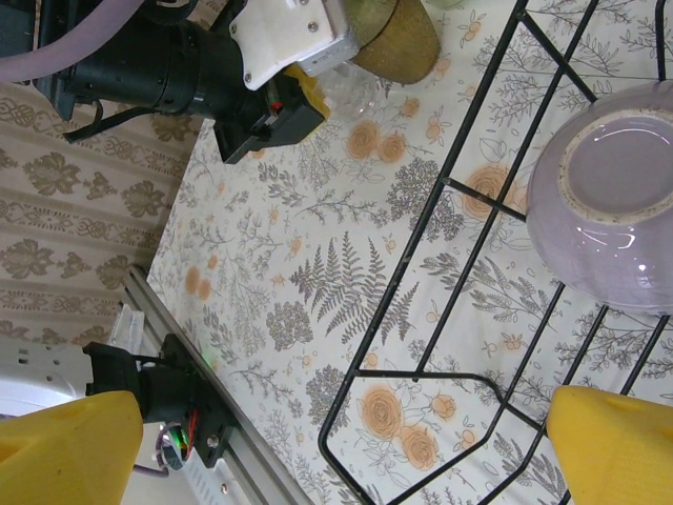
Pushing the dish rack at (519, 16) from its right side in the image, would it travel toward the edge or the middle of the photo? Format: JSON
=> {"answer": "the middle"}
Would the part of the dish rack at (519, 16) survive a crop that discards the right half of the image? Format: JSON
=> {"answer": "no"}
